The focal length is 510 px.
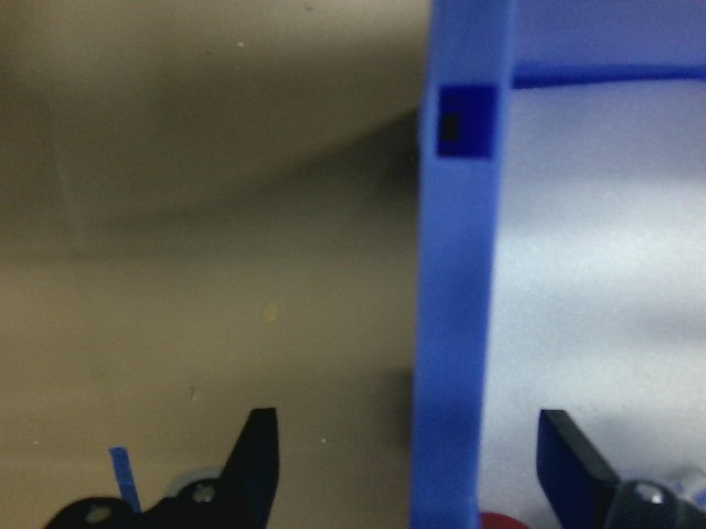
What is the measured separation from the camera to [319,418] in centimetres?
24.4

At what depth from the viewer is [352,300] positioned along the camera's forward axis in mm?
228

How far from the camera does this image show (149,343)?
9.78 inches

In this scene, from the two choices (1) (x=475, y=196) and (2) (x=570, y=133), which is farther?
(2) (x=570, y=133)

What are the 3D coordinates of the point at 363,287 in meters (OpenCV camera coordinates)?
(0.003, 0.010, 0.226)

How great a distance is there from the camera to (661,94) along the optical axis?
17.7cm

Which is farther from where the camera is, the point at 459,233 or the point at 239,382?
the point at 239,382

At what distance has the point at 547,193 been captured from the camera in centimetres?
18.9

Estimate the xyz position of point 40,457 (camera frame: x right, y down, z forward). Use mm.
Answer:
(-173, 105, 277)

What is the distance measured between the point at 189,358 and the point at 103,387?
0.170ft

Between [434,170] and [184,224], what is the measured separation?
180 mm

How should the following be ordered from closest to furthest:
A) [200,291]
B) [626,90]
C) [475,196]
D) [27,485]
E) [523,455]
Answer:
[475,196], [626,90], [523,455], [200,291], [27,485]

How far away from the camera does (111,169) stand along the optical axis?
230 mm

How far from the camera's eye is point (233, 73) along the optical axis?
0.694 ft

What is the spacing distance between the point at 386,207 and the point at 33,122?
16.4cm

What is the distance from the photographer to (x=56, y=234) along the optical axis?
242 millimetres

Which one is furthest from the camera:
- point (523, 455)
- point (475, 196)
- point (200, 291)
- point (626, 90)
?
point (200, 291)

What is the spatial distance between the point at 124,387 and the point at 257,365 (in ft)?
0.24

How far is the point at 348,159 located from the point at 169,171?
0.08 m

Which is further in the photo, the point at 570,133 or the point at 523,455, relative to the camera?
the point at 523,455

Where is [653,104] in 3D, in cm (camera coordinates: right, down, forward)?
(10.3, -5.6, 17.7)

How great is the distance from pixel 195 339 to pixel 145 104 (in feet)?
0.36

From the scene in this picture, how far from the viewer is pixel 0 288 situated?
254 millimetres
